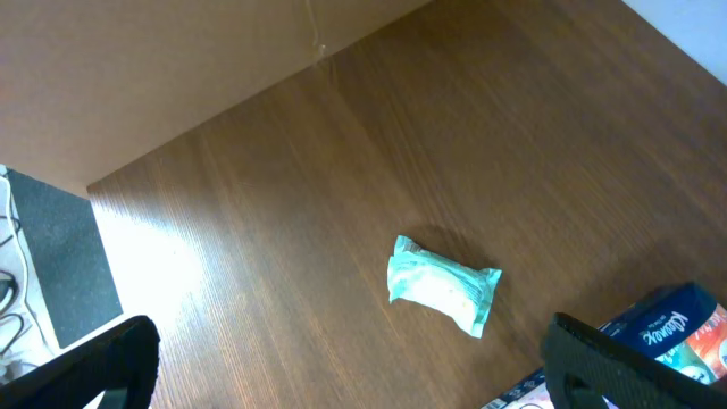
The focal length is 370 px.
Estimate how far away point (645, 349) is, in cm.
32.7
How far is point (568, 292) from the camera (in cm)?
40.7
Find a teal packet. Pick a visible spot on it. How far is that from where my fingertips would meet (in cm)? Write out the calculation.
Where the fingertips would meet: pixel (360, 336), depth ~ 9.5 cm
Teal packet: pixel (433, 282), depth ~ 39.0 cm
Ahead = object depth - fingertip depth = 39.0 - 9.5 = 29.5 cm
Right of the fingertips ~ 7.4 cm
Down from the fingertips ~ 4.7 cm
Straight-line distance = sqrt(ahead**2 + right**2 + down**2) = sqrt(29.5**2 + 7.4**2 + 4.7**2) = 30.8 cm
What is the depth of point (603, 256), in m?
0.42
